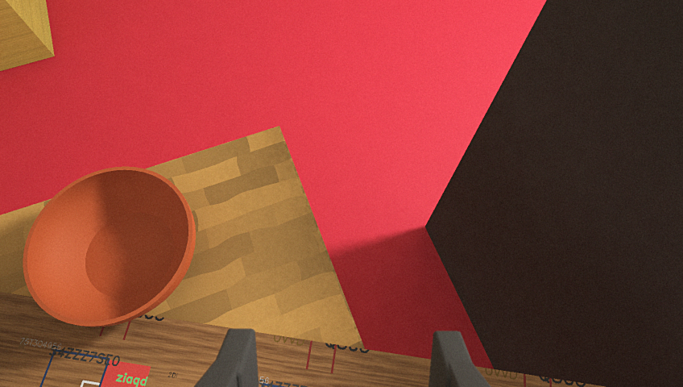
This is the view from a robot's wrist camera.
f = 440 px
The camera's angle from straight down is 24 degrees.
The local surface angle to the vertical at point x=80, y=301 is 46 degrees.
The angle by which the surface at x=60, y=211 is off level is 76 degrees.
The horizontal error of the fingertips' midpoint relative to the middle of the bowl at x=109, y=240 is 214 mm.
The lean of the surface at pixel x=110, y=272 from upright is 90 degrees.
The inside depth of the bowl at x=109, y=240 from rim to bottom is 39 mm.
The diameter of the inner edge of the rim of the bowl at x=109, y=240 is 128 mm.
